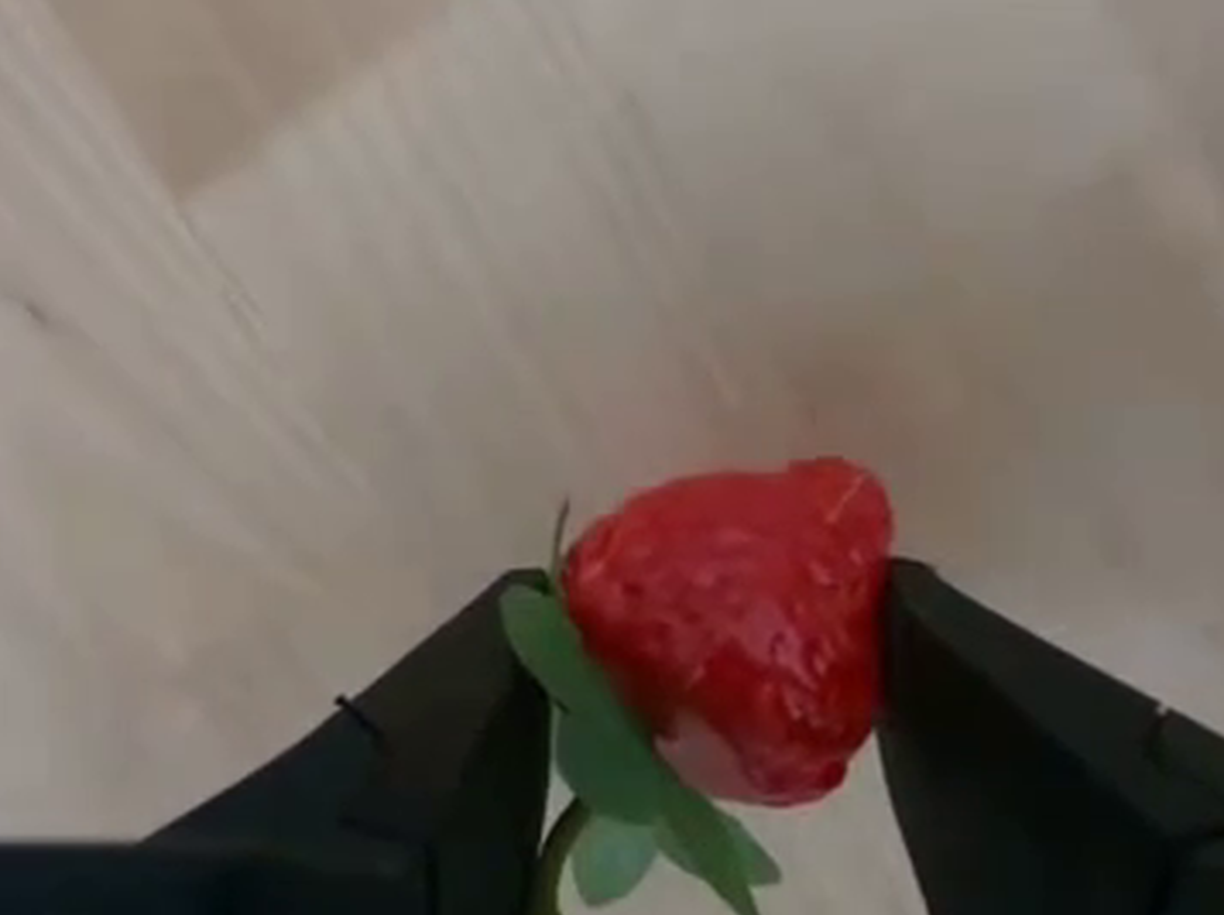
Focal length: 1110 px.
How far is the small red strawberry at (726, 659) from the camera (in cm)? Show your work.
Physical size ≈ 2.9 cm
Edge pixels: (726, 474), (726, 796)
Apparent size = 796 - 474 = 322 px
Depth = focal length * physical size / apparent size = 1110 * 2.9 / 322 = 10.0 cm
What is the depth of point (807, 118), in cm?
11.8
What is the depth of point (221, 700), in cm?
14.3
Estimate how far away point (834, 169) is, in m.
0.12
